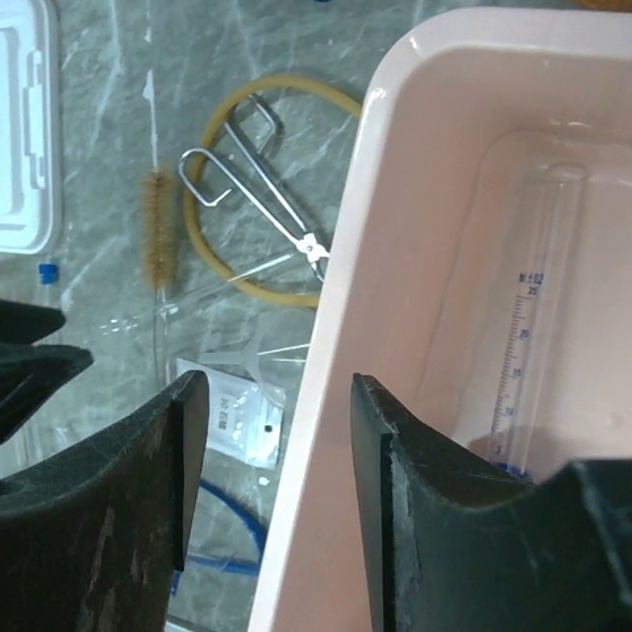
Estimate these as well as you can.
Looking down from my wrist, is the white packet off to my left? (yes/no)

yes

